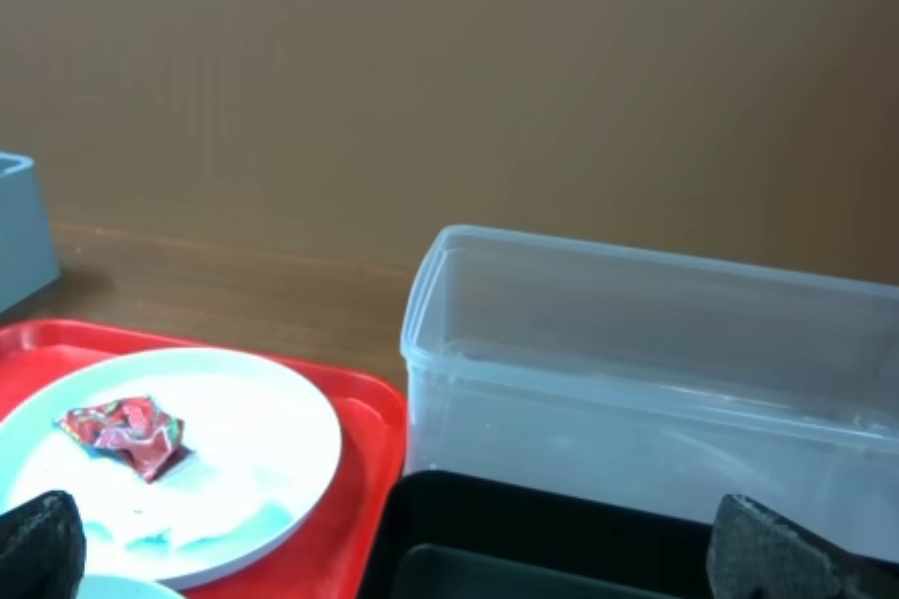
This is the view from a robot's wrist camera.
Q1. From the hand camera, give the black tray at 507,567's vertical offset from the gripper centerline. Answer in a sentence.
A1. Looking through the wrist camera, the vertical separation between the gripper's forward line and the black tray is 0.19m down.

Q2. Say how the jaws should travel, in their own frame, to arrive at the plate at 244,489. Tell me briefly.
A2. Move the gripper 0.08m to the left, 0.17m down and 0.20m forward.

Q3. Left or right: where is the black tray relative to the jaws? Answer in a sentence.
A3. With the gripper as reference, the black tray sits to the right.

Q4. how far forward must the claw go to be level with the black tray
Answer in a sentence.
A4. The forward offset of the black tray from the gripper's fingertips along the gripper's axis is 0.16m.

